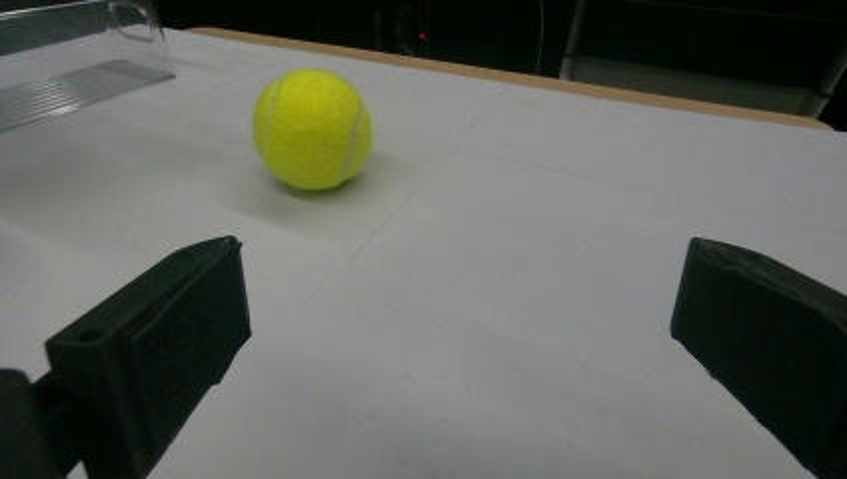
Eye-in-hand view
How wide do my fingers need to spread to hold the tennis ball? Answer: 2.4 in
